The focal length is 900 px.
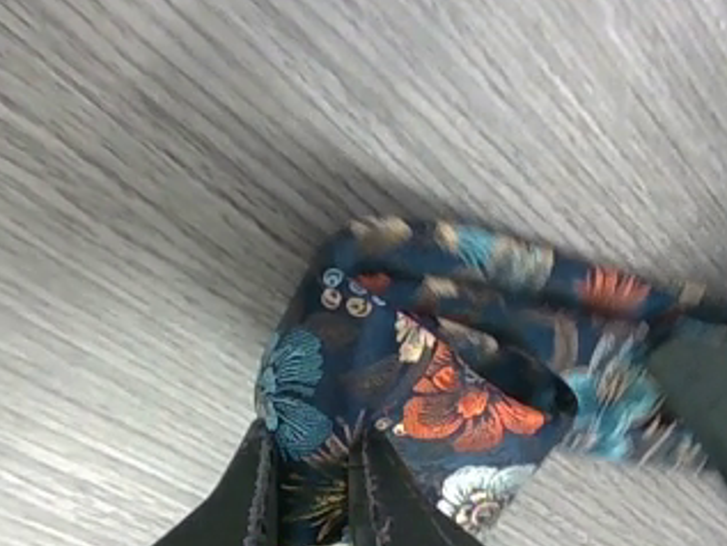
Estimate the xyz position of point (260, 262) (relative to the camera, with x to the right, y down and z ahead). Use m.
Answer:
(-0.020, -0.002, 0.177)

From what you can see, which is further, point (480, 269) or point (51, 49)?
point (480, 269)

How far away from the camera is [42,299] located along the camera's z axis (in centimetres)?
16.4

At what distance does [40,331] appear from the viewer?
16.6cm

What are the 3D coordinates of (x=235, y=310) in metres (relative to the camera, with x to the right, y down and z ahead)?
(-0.026, 0.008, 0.179)

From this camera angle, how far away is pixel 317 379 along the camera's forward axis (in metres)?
0.142

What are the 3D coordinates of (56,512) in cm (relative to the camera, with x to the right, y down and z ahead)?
(-6.5, 5.0, 18.4)

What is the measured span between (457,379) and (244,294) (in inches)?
1.91

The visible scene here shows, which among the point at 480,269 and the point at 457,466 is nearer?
the point at 457,466

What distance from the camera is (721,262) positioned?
0.222m

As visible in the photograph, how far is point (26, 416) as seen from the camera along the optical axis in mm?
173

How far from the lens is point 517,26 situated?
17.5 centimetres

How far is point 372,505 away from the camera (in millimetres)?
106

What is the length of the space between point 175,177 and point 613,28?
0.091 meters

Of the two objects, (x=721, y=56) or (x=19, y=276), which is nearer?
(x=19, y=276)

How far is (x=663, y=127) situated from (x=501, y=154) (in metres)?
0.039

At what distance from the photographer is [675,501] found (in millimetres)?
258

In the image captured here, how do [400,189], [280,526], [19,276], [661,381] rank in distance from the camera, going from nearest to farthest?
1. [280,526]
2. [19,276]
3. [400,189]
4. [661,381]

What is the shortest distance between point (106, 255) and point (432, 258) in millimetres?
63

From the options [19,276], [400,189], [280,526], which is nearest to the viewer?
[280,526]

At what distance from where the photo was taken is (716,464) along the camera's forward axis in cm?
19.9

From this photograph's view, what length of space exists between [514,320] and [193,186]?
72 millimetres

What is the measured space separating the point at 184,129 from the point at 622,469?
0.154 metres
